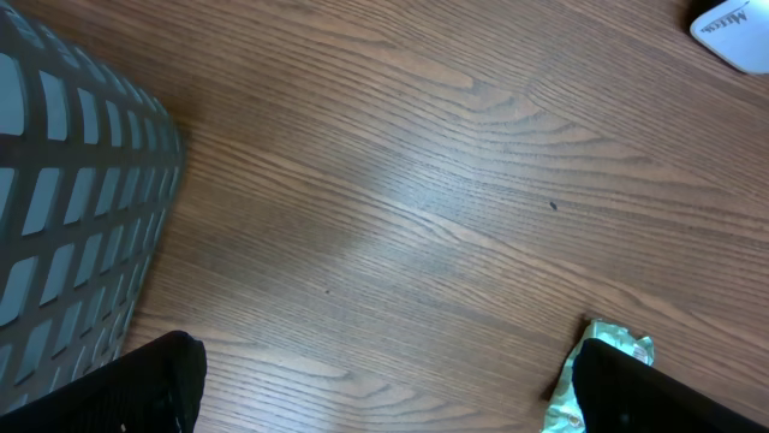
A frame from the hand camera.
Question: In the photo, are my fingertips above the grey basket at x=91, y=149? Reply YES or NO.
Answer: NO.

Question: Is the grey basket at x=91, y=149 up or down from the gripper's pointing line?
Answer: Up.

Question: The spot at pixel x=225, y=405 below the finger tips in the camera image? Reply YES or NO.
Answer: YES.

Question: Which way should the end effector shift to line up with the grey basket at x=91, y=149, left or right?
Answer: left

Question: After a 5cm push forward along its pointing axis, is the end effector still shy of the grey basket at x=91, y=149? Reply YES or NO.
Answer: YES.

